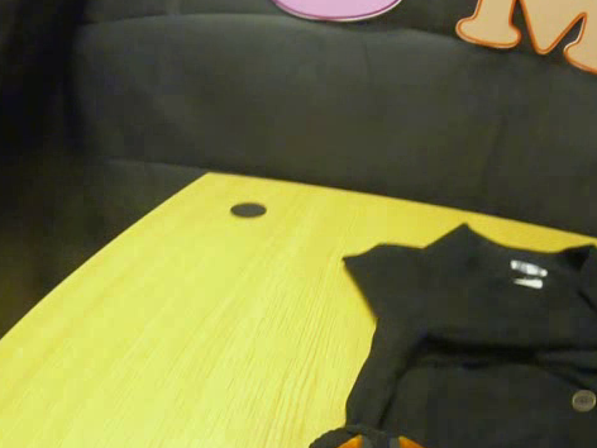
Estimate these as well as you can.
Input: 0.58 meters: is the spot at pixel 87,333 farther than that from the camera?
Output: Nope
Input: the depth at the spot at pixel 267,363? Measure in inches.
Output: About 11.9 inches
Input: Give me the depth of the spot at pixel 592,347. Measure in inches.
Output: About 10.5 inches
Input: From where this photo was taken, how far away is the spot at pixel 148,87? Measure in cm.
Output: About 72.2 centimeters
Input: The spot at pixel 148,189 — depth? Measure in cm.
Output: About 81.6 centimeters
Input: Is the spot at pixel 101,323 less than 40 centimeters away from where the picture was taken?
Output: Yep
